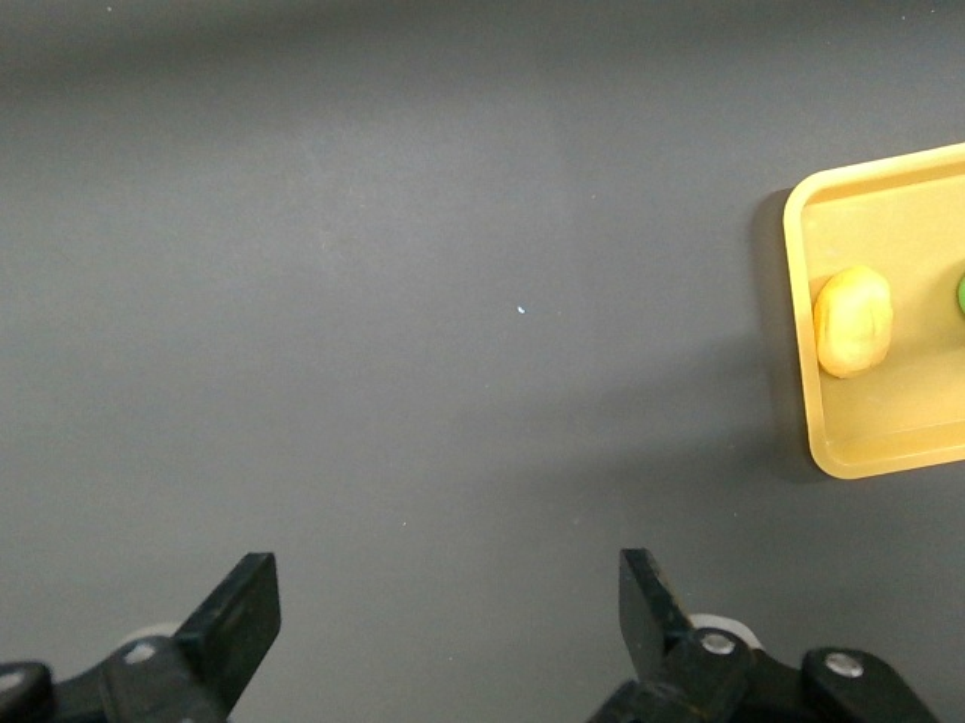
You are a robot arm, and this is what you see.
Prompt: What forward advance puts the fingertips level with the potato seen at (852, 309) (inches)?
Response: 11.9 in

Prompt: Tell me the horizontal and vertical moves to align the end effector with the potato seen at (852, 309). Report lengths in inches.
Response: right by 11.8 in / up by 3.2 in

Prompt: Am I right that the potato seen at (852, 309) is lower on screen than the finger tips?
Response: no

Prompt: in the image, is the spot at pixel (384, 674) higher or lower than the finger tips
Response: lower

